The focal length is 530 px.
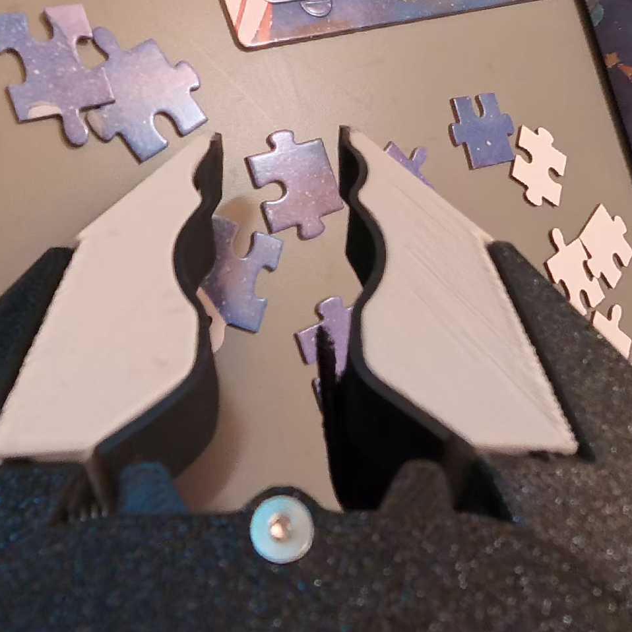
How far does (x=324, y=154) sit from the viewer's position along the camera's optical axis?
184mm

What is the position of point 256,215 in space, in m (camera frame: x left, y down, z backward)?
(0.020, -0.035, -0.172)

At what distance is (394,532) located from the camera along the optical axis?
0.058m

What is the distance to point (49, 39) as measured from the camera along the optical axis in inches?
5.38

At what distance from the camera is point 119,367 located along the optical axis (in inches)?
2.93

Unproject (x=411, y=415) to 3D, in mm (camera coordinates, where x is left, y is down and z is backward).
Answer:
(-12, 11, -72)

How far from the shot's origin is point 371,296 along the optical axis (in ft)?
0.305

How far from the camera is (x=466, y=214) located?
0.720ft

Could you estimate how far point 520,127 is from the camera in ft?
0.778

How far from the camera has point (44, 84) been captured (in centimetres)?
13.6

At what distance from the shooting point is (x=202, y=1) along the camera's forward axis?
0.159 m
